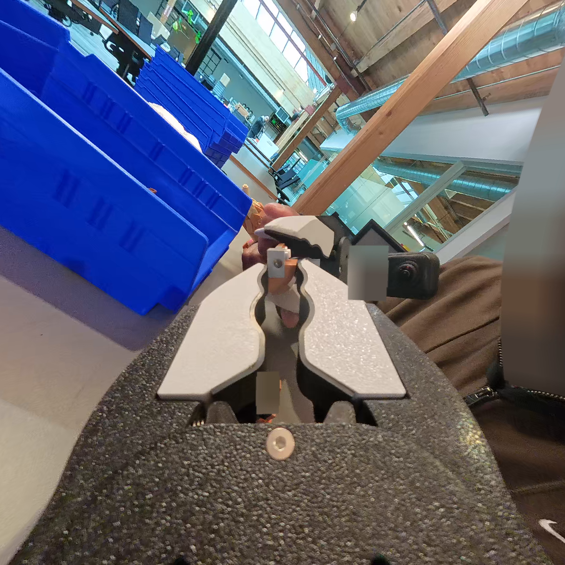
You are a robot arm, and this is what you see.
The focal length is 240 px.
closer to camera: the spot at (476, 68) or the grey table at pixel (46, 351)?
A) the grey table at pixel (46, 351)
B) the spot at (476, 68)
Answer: A
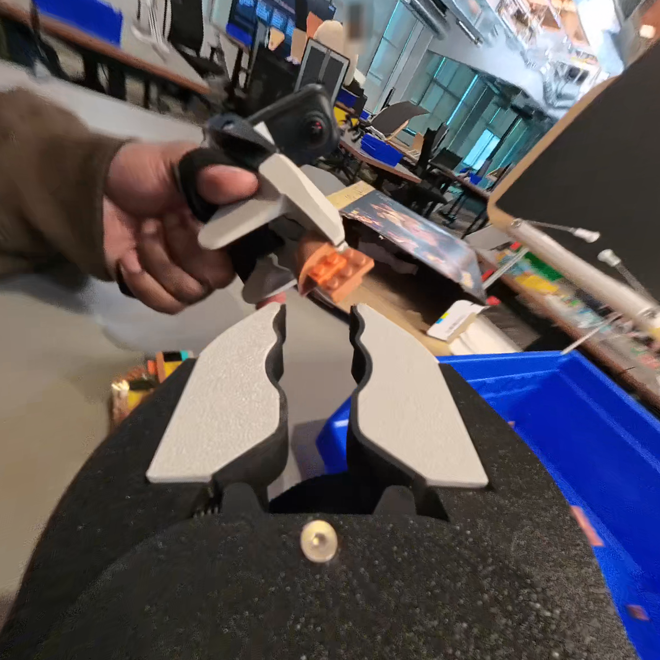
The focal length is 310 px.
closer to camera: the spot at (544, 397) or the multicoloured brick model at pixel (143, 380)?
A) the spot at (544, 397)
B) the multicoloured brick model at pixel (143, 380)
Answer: B
